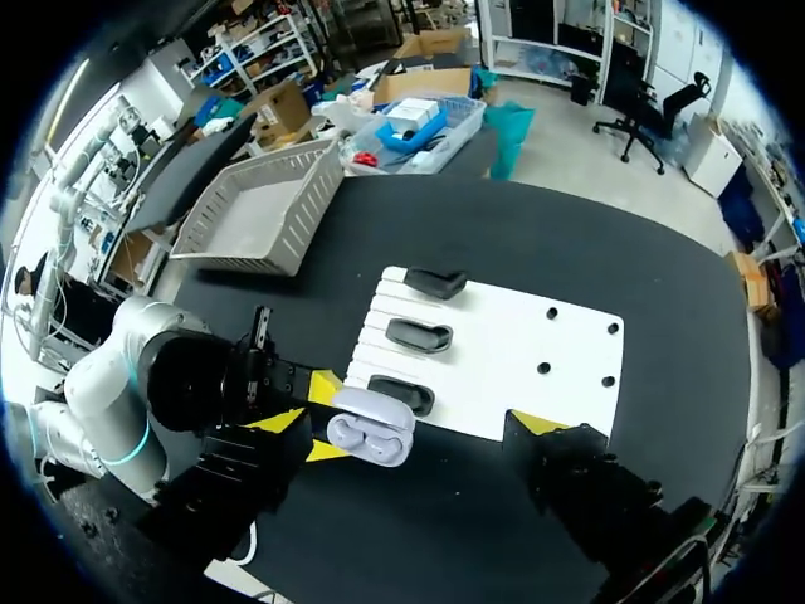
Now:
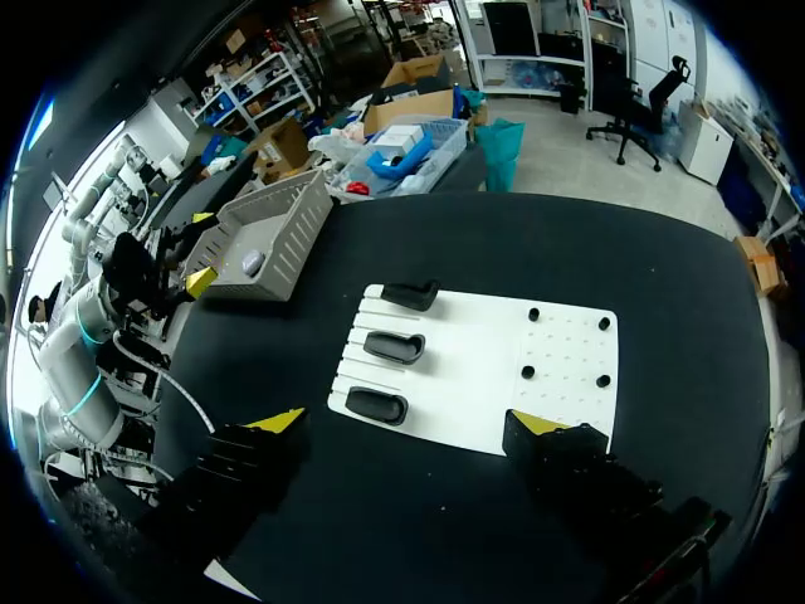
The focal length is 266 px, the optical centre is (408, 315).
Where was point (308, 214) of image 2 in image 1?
[320, 186]
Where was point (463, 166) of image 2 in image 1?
[475, 147]
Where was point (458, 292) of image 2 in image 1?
[480, 283]
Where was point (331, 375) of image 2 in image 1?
[346, 360]
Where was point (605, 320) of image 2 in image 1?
[614, 325]
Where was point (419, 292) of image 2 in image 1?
[444, 280]
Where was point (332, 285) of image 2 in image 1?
[345, 262]
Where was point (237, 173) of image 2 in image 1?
[234, 135]
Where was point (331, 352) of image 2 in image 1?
[345, 335]
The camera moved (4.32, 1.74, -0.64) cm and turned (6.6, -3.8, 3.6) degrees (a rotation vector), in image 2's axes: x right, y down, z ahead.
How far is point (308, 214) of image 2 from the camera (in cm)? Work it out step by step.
Match in image 1: (320, 186)
Lens distortion: too large to triangulate
Depth by eye ≈ 39.6 cm
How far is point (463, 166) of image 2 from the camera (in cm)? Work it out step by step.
Match in image 1: (475, 147)
Lens distortion: too large to triangulate
Depth by eye ≈ 60.9 cm
